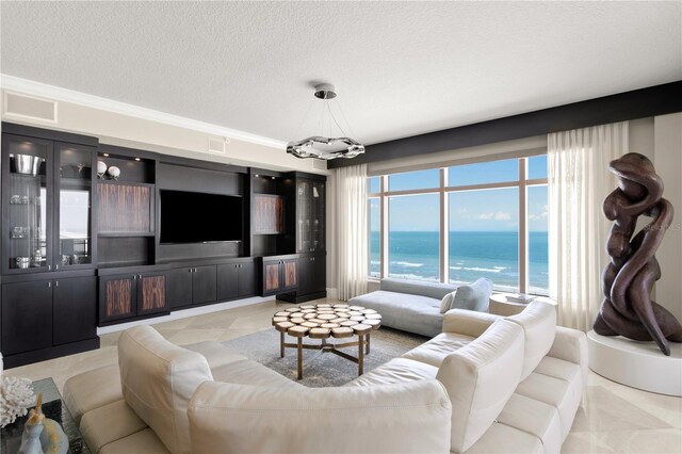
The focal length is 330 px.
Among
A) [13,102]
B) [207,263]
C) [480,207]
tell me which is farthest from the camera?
[480,207]

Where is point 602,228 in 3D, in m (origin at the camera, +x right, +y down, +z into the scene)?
(2.96, 0.02, 3.72)

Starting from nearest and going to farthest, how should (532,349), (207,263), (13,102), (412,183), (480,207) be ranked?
(532,349) < (13,102) < (207,263) < (412,183) < (480,207)

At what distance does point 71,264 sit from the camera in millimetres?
3689

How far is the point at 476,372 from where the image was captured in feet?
3.93

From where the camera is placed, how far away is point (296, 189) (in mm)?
6090

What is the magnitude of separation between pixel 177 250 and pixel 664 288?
6.12 m

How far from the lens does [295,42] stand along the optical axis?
98.3 inches

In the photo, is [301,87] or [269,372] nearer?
[269,372]

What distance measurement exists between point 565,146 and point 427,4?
2.86 meters

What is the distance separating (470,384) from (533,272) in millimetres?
3967

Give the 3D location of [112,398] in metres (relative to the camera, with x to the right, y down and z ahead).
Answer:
(-1.17, 0.87, 1.68)

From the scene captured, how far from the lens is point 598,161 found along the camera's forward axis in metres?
3.75

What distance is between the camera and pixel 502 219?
6.68 metres

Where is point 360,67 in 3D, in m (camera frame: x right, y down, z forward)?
(0.17, -1.41, 2.91)

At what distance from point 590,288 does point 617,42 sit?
257 centimetres

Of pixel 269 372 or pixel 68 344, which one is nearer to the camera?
pixel 269 372

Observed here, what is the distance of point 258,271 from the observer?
5738mm

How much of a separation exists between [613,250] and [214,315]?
16.8 ft

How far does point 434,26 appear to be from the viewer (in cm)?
232

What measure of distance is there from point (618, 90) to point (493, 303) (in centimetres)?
258

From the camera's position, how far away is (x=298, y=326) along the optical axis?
10.3ft

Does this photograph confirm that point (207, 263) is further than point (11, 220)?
Yes
